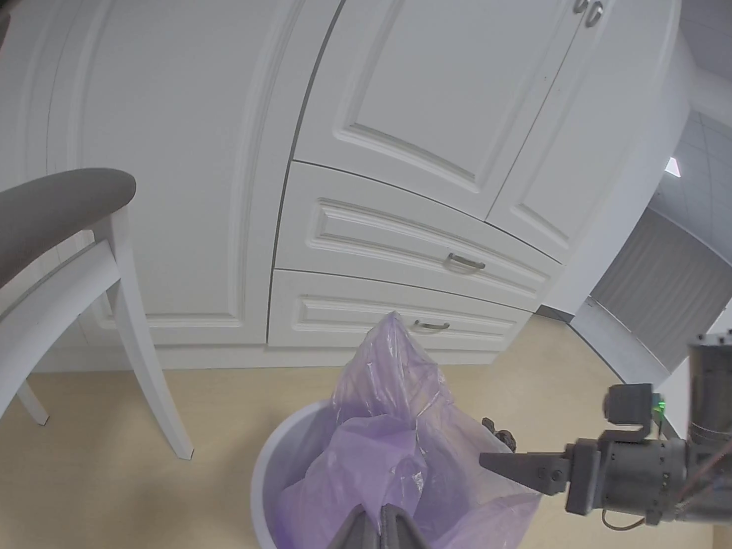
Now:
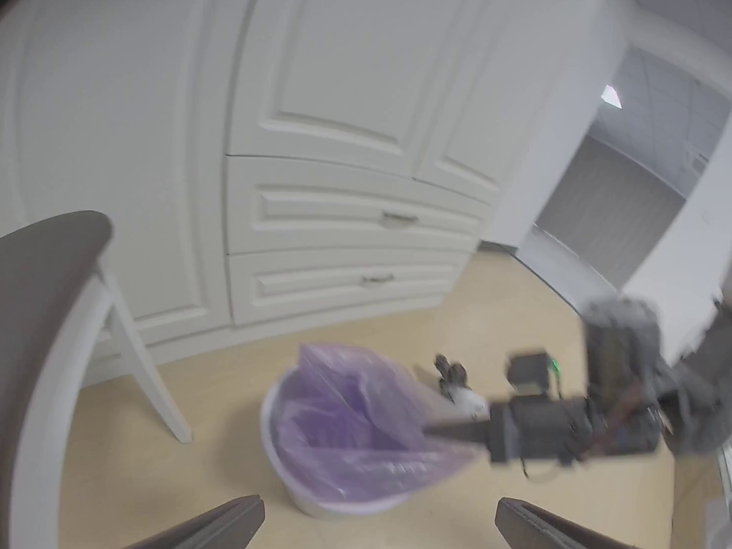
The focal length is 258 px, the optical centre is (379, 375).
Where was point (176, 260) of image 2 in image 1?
[218, 262]
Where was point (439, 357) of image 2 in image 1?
[485, 421]
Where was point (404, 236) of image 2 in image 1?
[466, 284]
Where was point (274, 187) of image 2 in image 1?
[336, 203]
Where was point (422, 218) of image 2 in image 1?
[488, 266]
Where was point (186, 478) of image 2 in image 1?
[172, 497]
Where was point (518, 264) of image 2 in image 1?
[572, 333]
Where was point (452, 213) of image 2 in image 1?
[520, 266]
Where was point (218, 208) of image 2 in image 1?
[273, 214]
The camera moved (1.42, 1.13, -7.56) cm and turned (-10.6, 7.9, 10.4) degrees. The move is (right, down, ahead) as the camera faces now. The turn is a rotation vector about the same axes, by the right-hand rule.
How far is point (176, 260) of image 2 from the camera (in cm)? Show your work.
Same point in image 1: (218, 262)
Lens distortion: too large to triangulate
Estimated depth: about 36.6 cm
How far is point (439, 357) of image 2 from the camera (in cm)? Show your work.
Same point in image 1: (485, 421)
Lens distortion: small
Without the rotation = (485, 421) rotated by (10.6, -7.9, -10.4) degrees = (447, 356)
Disparity in x = 447 - 439 = 8 px, too small to triangulate
Estimated depth: about 69.5 cm
